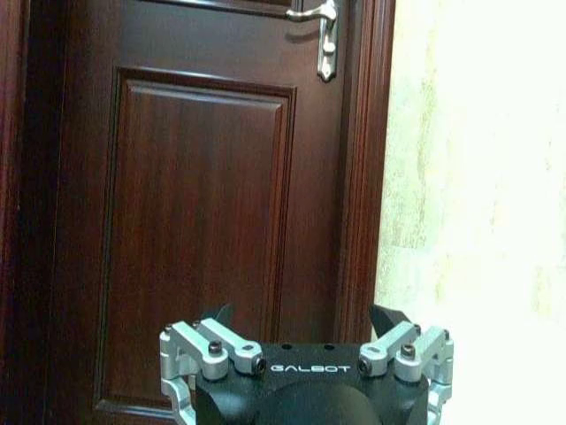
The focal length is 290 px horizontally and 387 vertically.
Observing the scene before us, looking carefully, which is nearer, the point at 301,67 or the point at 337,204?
the point at 337,204

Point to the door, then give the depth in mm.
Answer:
(203,222), 730 mm

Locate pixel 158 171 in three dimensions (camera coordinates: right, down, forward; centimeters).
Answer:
(-32.3, -8.3, 72.7)

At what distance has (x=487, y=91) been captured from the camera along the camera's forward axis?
2.047 feet

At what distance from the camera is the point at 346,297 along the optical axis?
60.9 centimetres

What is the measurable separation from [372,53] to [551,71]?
15.48 inches

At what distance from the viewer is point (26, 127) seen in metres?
0.63

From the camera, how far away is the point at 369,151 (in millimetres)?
604

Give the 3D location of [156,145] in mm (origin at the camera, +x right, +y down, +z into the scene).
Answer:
(-327, -131, 726)

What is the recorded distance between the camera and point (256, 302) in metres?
0.73

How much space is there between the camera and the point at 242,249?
731 mm

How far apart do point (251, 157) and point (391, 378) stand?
25.29 inches

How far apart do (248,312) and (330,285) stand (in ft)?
0.70

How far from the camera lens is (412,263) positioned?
2.046 ft

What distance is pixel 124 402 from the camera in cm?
73.7

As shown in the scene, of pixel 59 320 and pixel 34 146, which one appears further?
pixel 59 320

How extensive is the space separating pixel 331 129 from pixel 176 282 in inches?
19.15

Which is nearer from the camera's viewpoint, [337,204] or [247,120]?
[337,204]
